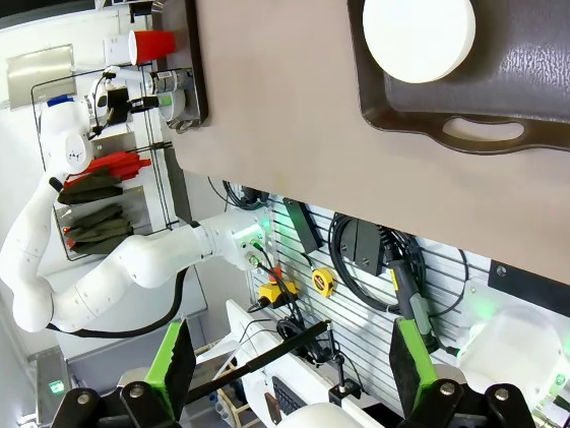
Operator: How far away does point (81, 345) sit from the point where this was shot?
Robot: 3.706 meters
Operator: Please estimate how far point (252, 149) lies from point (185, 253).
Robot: 0.391 meters
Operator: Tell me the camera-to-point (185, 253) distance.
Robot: 0.939 meters
